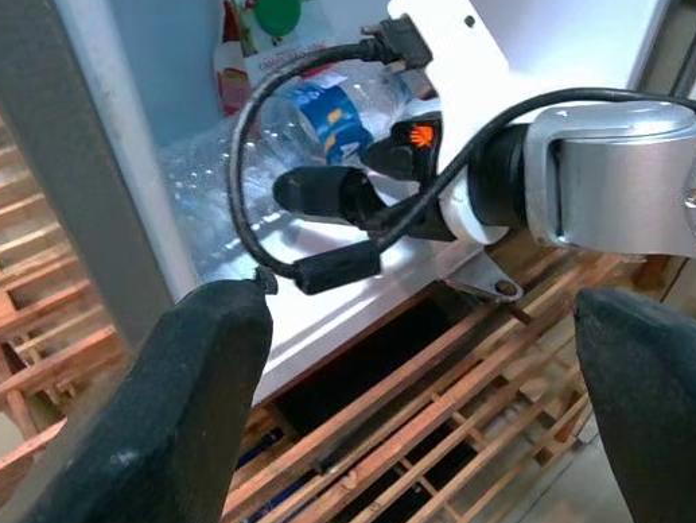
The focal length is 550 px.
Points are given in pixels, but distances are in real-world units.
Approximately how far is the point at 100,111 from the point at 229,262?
158 millimetres

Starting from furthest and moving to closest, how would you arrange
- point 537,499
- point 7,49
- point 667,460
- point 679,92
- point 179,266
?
1. point 537,499
2. point 679,92
3. point 179,266
4. point 7,49
5. point 667,460

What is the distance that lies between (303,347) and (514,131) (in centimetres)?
14.6

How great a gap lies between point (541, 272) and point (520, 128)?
0.577ft

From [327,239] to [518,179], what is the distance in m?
0.144

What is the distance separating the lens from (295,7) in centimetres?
34.9

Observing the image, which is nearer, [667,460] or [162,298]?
[667,460]

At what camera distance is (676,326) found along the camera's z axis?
0.242 ft

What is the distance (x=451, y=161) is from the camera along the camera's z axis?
22.1cm

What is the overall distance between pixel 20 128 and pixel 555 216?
0.179 m

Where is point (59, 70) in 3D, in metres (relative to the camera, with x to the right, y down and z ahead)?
(-0.073, -0.048, 0.140)

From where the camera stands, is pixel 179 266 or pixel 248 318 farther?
pixel 179 266

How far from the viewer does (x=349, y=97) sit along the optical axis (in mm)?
335

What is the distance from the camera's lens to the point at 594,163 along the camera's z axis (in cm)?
18.8

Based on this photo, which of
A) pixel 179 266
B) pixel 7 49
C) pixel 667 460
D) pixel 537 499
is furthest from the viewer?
pixel 537 499

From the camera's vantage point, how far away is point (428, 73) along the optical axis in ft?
0.718

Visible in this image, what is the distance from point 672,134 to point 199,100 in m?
0.301

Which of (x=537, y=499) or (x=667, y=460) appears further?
(x=537, y=499)

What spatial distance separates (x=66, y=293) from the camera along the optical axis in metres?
0.360

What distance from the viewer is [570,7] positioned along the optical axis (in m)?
0.385

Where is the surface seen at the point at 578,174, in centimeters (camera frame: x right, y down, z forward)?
(8.4, -3.2, 19.5)

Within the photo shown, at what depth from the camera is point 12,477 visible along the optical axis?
27.3 centimetres

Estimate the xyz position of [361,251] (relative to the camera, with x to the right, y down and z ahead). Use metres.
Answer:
(0.005, -0.004, 0.203)
